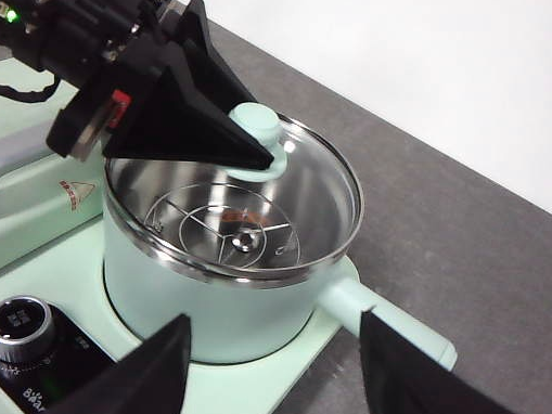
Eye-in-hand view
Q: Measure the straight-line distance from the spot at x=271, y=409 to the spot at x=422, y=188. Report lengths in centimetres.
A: 38.5 cm
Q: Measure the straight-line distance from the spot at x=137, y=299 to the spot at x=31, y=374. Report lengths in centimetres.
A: 6.9 cm
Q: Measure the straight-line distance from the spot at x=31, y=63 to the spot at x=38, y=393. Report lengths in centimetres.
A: 17.5 cm
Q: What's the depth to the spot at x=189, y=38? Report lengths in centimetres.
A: 27.8 cm
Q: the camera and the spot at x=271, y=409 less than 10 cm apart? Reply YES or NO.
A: NO
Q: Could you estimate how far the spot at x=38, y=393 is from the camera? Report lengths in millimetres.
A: 267 mm
